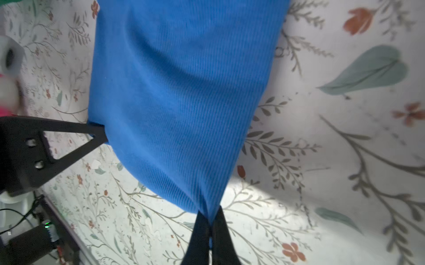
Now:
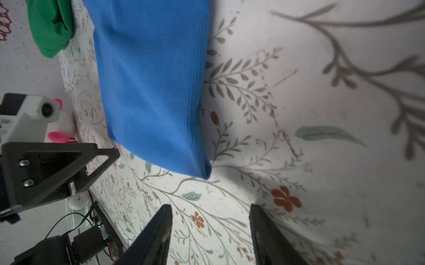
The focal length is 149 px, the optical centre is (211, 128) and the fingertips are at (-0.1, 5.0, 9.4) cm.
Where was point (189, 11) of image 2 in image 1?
[248, 76]
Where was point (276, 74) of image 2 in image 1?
[311, 163]
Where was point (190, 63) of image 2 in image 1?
[237, 128]
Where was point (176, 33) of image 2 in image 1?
[227, 89]
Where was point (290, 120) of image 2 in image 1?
[313, 199]
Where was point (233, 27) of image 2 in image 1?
[281, 108]
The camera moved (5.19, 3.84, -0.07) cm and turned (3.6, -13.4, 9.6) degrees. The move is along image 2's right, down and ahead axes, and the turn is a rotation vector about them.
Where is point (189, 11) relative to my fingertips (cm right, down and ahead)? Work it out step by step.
In image 1: (248, 76)
Lens distortion: small
Without the rotation = (248, 76) rotated by (-3.6, 13.4, -9.6) degrees = (277, 74)
Disparity in x = 277 - 189 = 88 px
Pixels from centre = 277 - 211 = 66 px
Depth = (focal length * move right - pixels from centre * move ahead) / disparity = (149 * 5.19 - 66 * (-0.07)) / 88 = (773.31 - (-4.62)) / 88 = 777.93 / 88 = 8.8 cm
Right of the camera ~ -1.3 cm
Down from the camera ~ -6.6 cm
Offset = (right, down, depth) - fingertips = (-1.3, -6.6, 8.8) - (-0.1, 5.0, 9.4) = (-1.2, -11.6, -0.6) cm
Between the fingers? no
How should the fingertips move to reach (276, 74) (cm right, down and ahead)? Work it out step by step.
In image 1: (311, 163)
Lens distortion: small
Without the rotation = (311, 163) rotated by (-3.6, 13.4, -9.6) degrees = (382, 157)
Disparity in x = 382 - 276 = 106 px
Pixels from centre = 382 - 211 = 171 px
Depth = (focal length * move right - pixels from centre * move ahead) / disparity = (149 * 5.19 - 171 * (-0.07)) / 106 = (773.31 - (-11.97)) / 106 = 785.28 / 106 = 7.4 cm
Right of the camera = (x - centre x) * depth / focal length = (276 - 211) * 7.4 / 149 = 3.2 cm
Down from the camera = (y - centre y) * depth / focal length = (74 - 128) * 7.4 / 149 = -2.7 cm
Offset = (right, down, depth) - fingertips = (3.2, -2.7, 7.4) - (-0.1, 5.0, 9.4) = (3.3, -7.7, -2.0) cm
Between the fingers? no
